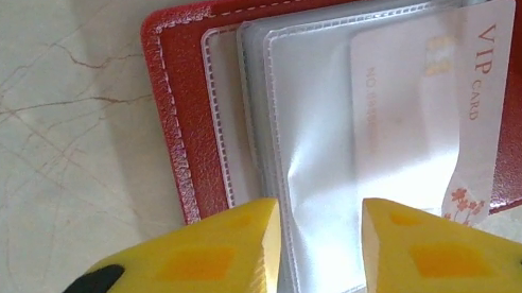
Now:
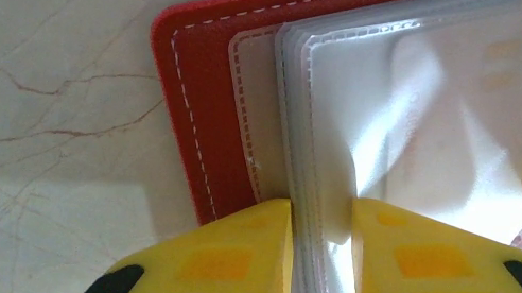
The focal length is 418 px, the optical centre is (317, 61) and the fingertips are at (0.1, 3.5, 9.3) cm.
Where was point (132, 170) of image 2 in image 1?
[152, 133]
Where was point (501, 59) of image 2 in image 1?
[440, 49]
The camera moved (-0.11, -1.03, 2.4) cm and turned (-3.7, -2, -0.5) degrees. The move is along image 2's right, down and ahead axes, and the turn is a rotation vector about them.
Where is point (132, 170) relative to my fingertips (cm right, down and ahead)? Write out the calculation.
Same point in image 1: (152, 133)
Lens distortion: small
Corrected for the turn = (152, 133) rotated by (3.7, 2, 0.5) degrees = (170, 103)
Disparity in y = 103 - 170 = -67 px
Pixels from centre = 103 - 61 = 42 px
Depth = (focal length × move down - pixels from centre × move ahead) / disparity = (418 × (-1.03) - 42 × 2.4) / (-67) = (-430.54 - 100.8) / (-67) = -531.34 / (-67) = 7.9 cm
Right of the camera = (x - centre x) × depth / focal length = (132 - 317) × 7.9 / 418 = -3.5 cm
Down from the camera = (y - centre y) × depth / focal length = (170 - 61) × 7.9 / 418 = 2.1 cm
Offset = (right, down, depth) - fingertips = (-3.5, 2.1, 7.9) - (0.1, 3.5, 9.3) = (-3.6, -1.4, -1.4) cm
Between the fingers? no
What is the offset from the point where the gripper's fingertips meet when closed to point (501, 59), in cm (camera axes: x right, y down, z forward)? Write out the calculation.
Same point in image 1: (440, 49)
Lens distortion: small
Corrected for the turn = (440, 49) rotated by (3.7, 2, 0.5) degrees = (457, 23)
Disparity in x = 457 - 501 = -44 px
Pixels from centre = 457 - 317 = 140 px
Depth = (focal length × move right - pixels from centre × move ahead) / disparity = (418 × (-0.11) - 140 × 2.4) / (-44) = (-45.98 - 336) / (-44) = -381.98 / (-44) = 8.7 cm
Right of the camera = (x - centre x) × depth / focal length = (501 - 317) × 8.7 / 418 = 3.8 cm
Down from the camera = (y - centre y) × depth / focal length = (59 - 61) × 8.7 / 418 = 0.0 cm
Offset = (right, down, depth) - fingertips = (3.8, 0.0, 8.7) - (0.1, 3.5, 9.3) = (3.7, -3.5, -0.6) cm
Between the fingers? no
